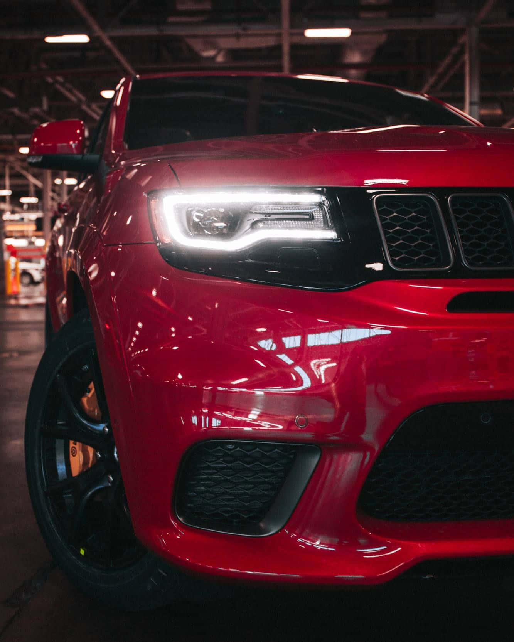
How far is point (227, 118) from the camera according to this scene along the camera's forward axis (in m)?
2.85

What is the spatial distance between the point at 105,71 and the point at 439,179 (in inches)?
623

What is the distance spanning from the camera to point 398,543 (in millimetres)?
1445

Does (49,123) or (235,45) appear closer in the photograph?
(49,123)

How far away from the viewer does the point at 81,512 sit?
1.89m

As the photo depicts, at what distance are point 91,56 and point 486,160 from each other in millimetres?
17124

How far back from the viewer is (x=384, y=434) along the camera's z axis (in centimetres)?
140

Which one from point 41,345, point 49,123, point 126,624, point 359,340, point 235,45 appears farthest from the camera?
point 235,45

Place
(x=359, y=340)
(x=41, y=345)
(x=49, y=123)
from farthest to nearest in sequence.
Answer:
1. (x=41, y=345)
2. (x=49, y=123)
3. (x=359, y=340)

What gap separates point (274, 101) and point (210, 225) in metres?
1.54

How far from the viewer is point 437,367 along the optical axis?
1.38 metres

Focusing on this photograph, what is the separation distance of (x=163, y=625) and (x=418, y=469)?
74 cm

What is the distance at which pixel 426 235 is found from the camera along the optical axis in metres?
1.54

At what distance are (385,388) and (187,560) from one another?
1.69 feet

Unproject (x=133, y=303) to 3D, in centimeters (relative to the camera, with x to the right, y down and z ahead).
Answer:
(-25, -4, 153)

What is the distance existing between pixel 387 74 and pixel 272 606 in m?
19.4

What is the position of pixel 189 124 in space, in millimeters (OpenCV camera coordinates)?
(-253, -733, 2811)

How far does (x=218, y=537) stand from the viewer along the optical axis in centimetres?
149

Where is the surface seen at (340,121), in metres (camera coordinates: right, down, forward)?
(0.32, -0.77, 2.93)

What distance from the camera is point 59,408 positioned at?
2.07m

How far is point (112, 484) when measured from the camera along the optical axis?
6.07 feet

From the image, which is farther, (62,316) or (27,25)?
(27,25)

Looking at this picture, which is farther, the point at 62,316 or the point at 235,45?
the point at 235,45
